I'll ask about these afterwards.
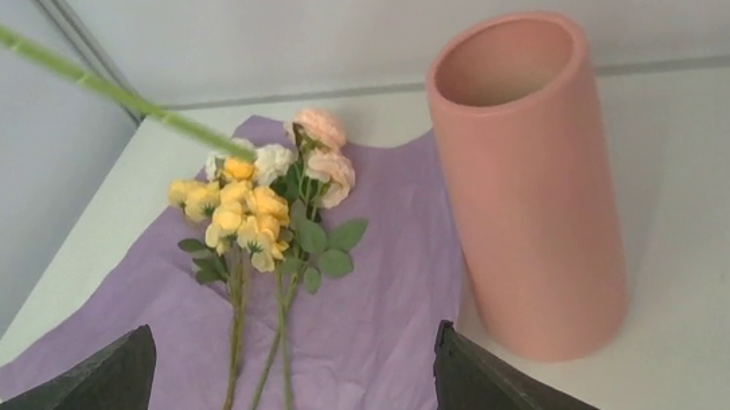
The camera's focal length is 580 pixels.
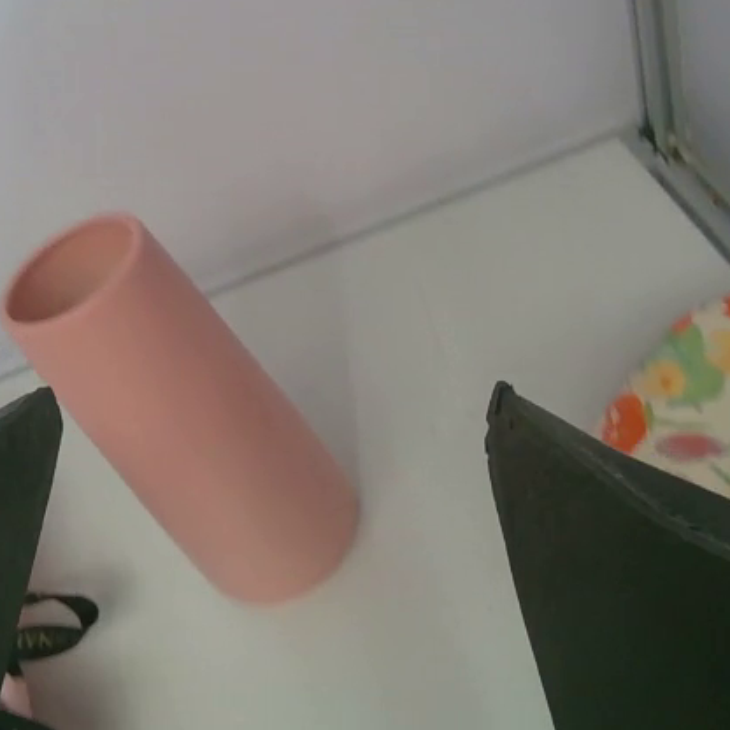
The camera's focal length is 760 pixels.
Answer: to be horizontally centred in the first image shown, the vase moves left.
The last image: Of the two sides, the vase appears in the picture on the left.
